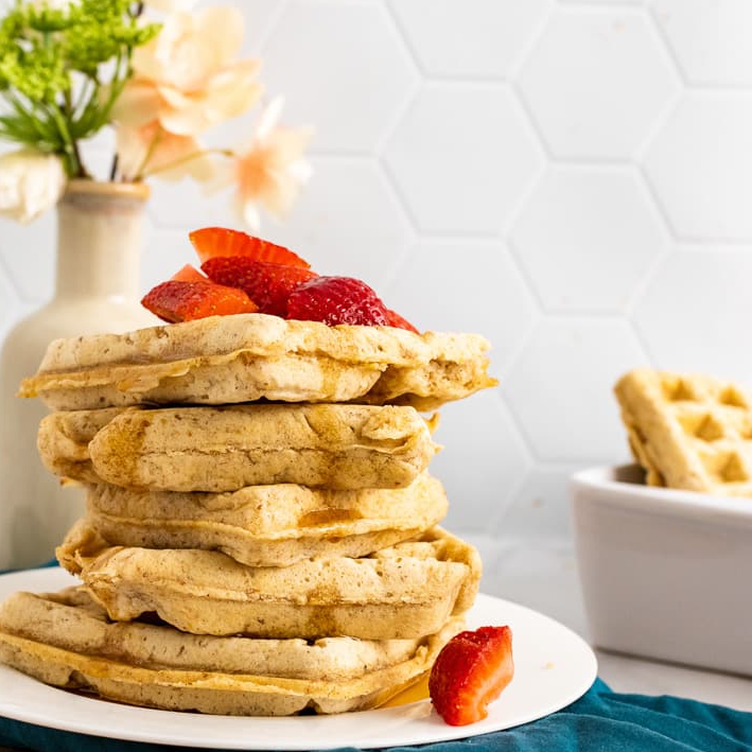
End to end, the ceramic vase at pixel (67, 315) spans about 0.138 metres.
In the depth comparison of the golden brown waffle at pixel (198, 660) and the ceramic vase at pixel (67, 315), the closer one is the golden brown waffle.
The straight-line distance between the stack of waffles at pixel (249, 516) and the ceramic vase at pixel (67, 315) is 0.234 metres.
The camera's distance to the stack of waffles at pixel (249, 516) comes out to 0.522 metres.
